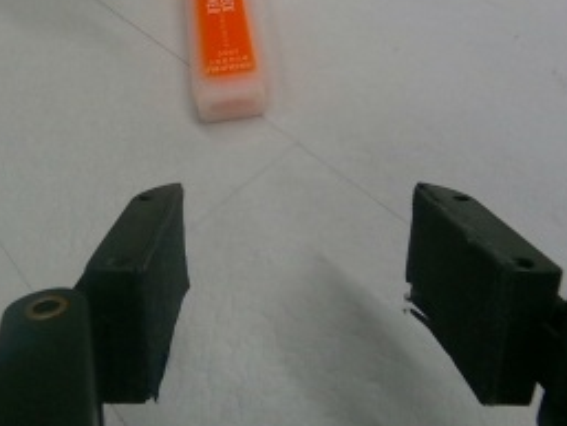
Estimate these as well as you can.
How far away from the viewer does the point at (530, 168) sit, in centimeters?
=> I'd estimate 15.4 cm.
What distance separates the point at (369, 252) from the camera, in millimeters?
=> The camera is 140 mm from the point at (369, 252).
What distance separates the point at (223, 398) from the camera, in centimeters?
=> Its depth is about 12.0 cm.
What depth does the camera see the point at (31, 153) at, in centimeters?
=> The camera is 16.5 cm from the point at (31, 153).
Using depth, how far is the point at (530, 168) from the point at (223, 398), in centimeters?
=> approx 11.5 cm
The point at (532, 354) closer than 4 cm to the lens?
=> no
